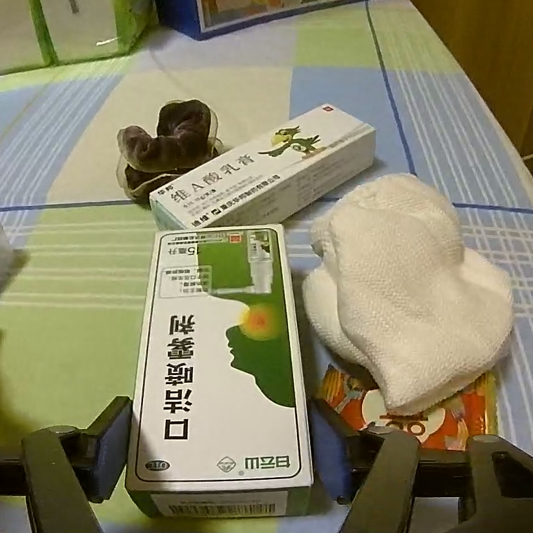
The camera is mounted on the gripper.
Would shifting the dark scrunchie to the right, in the camera's view, reduce its clearance from the white knit sock at (408,290)? Yes
Pulled directly away from the camera, would the dark scrunchie lead the way ahead of the orange packet at (435,416)? Yes
Comparing closeness to the camera, which of these claims is a mistake: the orange packet at (435,416) is nearer or the dark scrunchie is nearer? The dark scrunchie is nearer
If you spun the picture half a turn, which of the orange packet at (435,416) or the white knit sock at (408,290) would sit higher in the frame? The orange packet
To move the dark scrunchie farther from the middle of the picture, which way would it have to go, left or right? Left
Of the two upright gridlines in a rule-of-thirds overlay, which one, right or left, is closer to the white knit sock at (408,290)? Right
